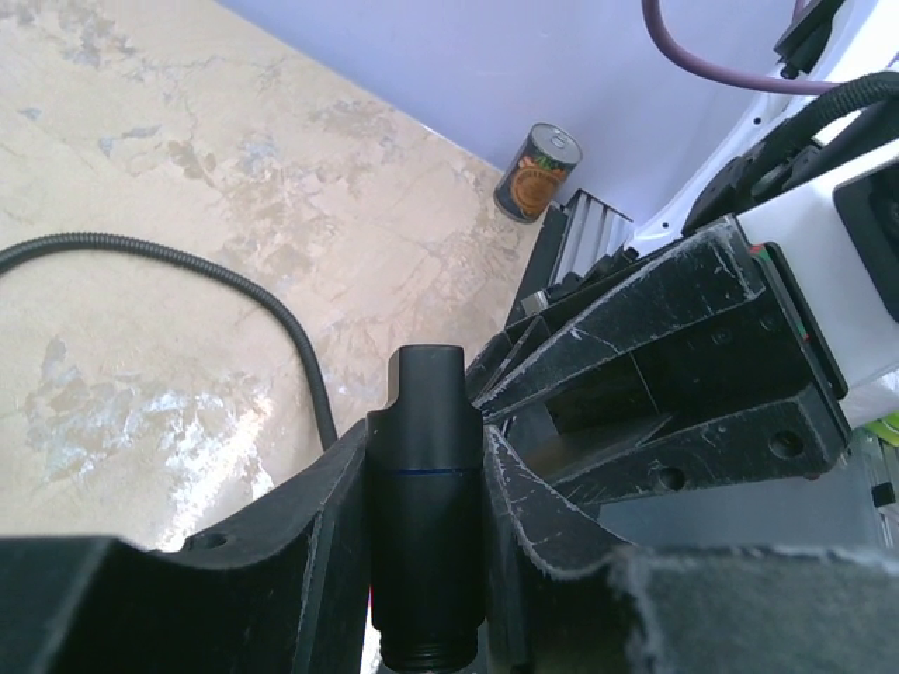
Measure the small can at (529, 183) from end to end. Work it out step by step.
Actual size: about 12.6 cm
Endpoints: (509, 215), (564, 132)
Apparent size = sqrt((564 - 509)^2 + (215 - 132)^2) = 100 px
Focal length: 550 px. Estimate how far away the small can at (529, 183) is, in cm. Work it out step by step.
Depth = focal length * actual size / apparent size = 550 * 12.6 / 100 = 69.3 cm
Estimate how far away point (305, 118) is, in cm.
69.1
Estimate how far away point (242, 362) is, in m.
0.479
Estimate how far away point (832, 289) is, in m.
0.150
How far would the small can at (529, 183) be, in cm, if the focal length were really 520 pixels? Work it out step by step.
Depth = focal length * actual size / apparent size = 520 * 12.6 / 100 = 65.5 cm
